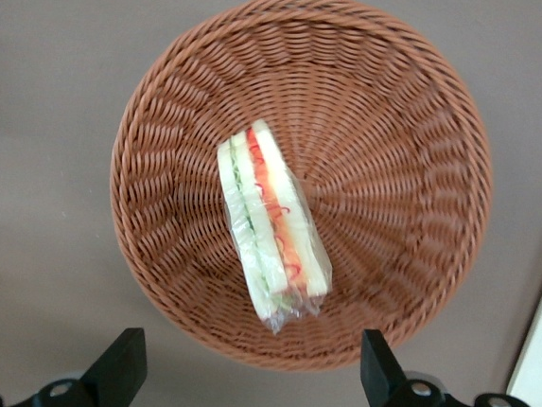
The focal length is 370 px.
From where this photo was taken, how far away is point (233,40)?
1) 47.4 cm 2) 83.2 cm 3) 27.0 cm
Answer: 3) 27.0 cm
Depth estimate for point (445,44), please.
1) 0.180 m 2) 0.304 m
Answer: 2) 0.304 m
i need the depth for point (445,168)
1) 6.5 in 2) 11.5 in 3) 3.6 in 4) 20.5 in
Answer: 2) 11.5 in
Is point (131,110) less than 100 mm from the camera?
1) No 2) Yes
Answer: 1) No
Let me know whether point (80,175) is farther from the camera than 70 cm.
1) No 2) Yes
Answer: 1) No
